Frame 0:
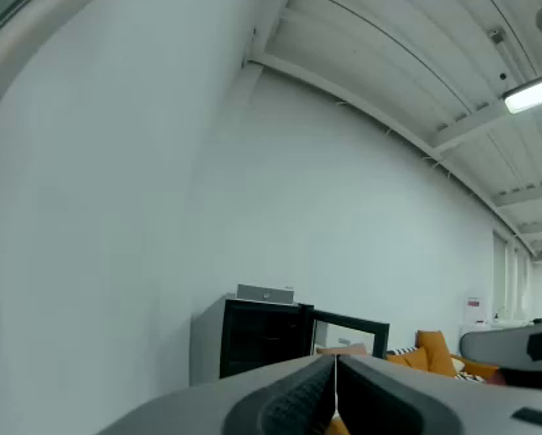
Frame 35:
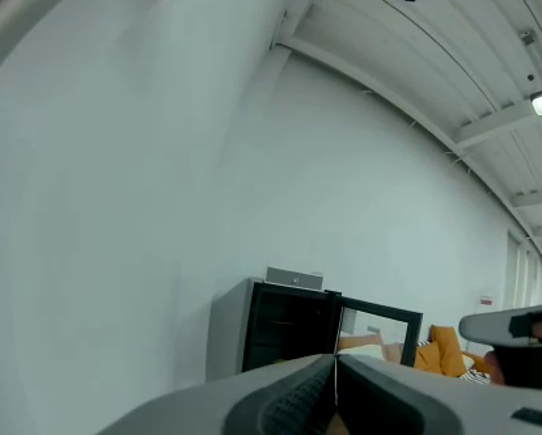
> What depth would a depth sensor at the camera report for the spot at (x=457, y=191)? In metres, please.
1.61 m.
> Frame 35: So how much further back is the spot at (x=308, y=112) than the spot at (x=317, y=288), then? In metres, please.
0.64 m.
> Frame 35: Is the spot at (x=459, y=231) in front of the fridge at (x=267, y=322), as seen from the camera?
No.
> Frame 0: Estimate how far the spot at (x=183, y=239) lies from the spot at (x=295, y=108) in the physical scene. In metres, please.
1.31 m.
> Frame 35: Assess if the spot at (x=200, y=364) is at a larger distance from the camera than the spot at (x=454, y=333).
No.
